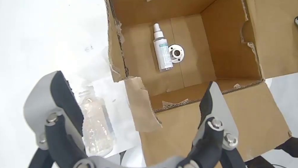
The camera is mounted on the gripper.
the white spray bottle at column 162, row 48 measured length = 141 millimeters
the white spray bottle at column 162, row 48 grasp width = 40 millimeters
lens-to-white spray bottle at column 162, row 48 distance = 390 millimeters
